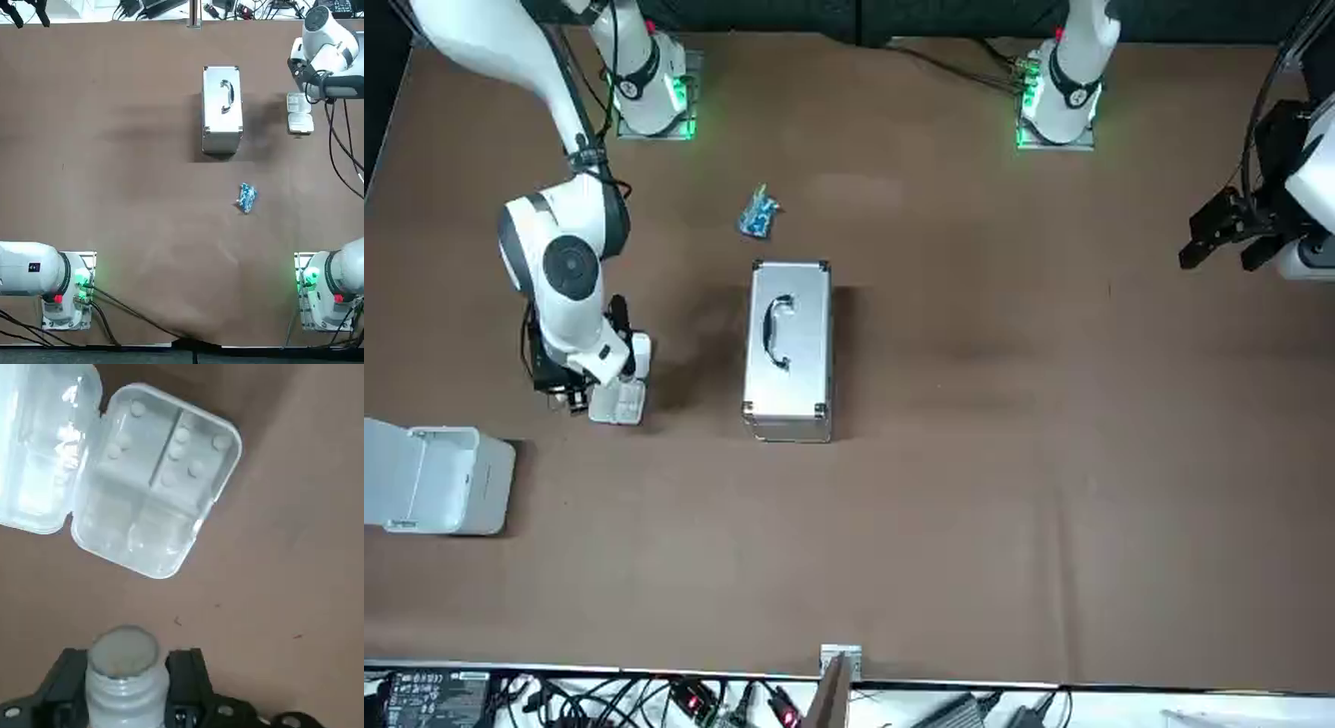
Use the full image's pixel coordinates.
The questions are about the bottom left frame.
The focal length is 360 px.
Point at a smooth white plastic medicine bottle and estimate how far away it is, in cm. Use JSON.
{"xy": [123, 702], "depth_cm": 11.0}
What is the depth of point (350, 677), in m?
0.332
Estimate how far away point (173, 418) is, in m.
0.187
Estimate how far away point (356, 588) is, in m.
0.269
